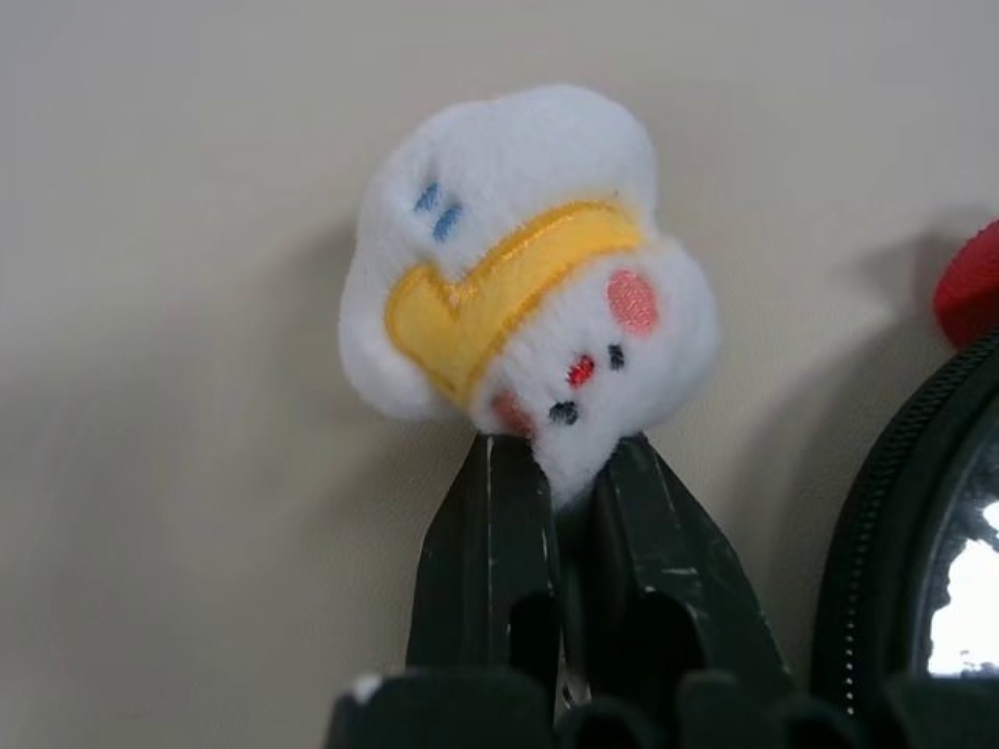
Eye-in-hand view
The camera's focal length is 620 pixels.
> How far does the charm lie from the point of view of this shot? Reply in plain English.
The depth of the charm is 7.4 cm.
> Can the hand, opened 9 cm, get around the charm? Yes or no?
Yes.
